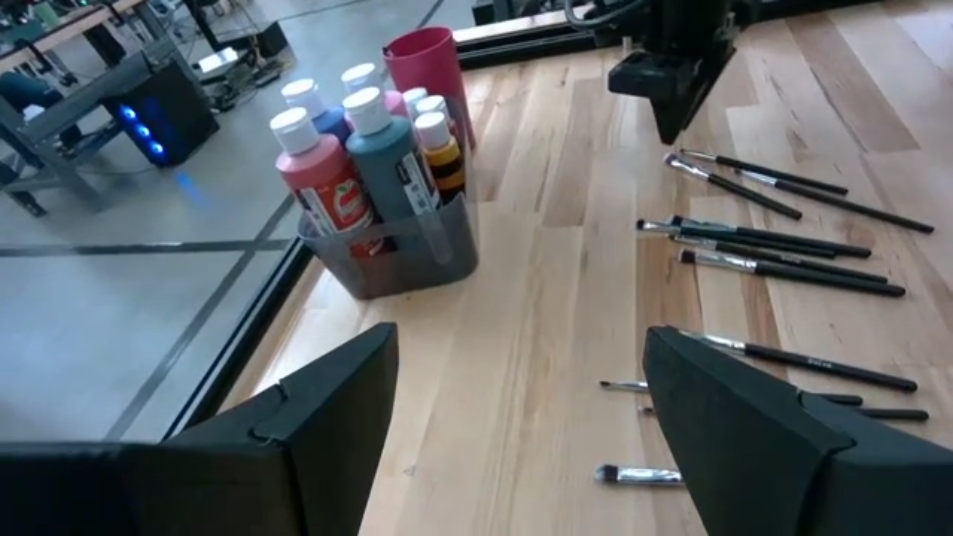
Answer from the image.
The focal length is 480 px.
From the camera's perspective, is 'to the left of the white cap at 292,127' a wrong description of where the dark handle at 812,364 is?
Yes.
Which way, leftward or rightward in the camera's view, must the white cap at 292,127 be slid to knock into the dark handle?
Rightward.
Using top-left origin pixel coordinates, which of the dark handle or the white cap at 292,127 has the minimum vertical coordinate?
The white cap.
